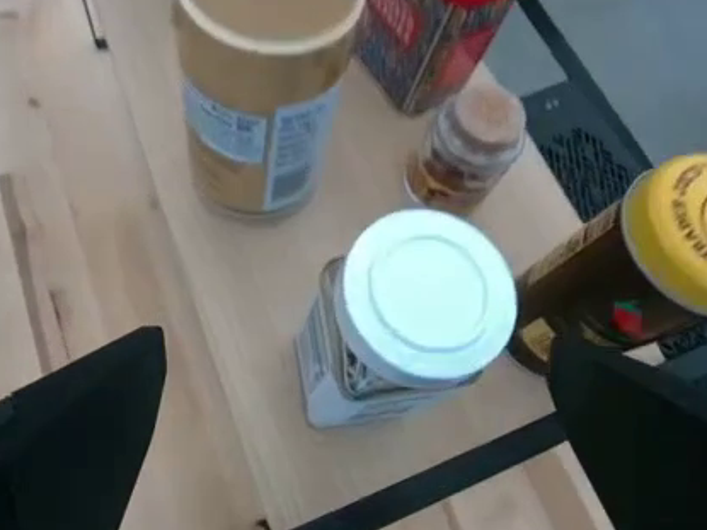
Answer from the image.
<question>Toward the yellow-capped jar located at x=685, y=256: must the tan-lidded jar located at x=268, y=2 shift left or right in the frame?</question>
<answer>right</answer>
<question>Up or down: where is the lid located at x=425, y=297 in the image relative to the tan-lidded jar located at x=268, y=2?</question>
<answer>down</answer>
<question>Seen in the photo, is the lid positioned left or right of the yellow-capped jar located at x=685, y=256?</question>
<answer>left</answer>
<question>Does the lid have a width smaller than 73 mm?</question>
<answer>Yes</answer>
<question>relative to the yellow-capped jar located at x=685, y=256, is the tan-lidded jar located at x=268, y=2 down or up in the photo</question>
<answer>up</answer>
